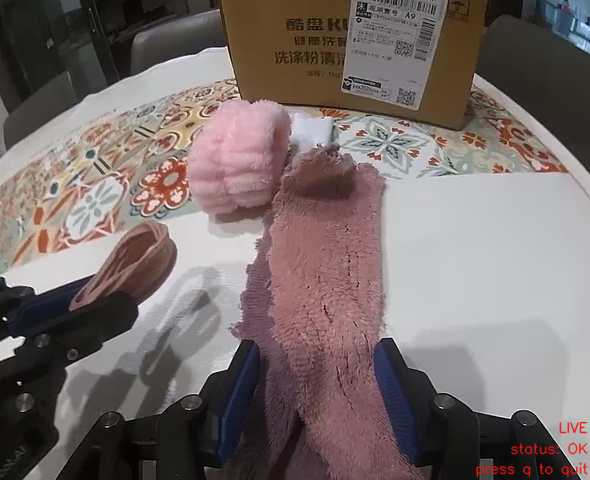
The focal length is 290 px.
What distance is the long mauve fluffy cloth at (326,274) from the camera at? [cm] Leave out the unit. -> 14.1
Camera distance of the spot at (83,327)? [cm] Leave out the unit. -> 8.5
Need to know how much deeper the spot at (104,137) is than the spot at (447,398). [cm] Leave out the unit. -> 26.5
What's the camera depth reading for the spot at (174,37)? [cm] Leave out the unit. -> 56.1
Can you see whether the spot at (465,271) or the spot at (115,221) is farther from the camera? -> spot at (115,221)
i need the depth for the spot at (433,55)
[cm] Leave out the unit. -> 18.7
